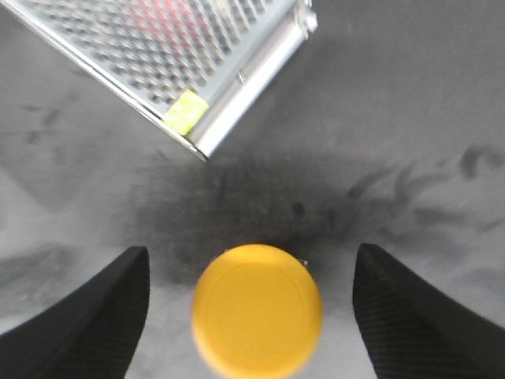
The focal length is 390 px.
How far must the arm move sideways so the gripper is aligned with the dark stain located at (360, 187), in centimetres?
Roughly 5.5 cm to the right.

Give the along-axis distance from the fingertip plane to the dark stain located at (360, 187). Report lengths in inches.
3.2 in in the pointing direction.

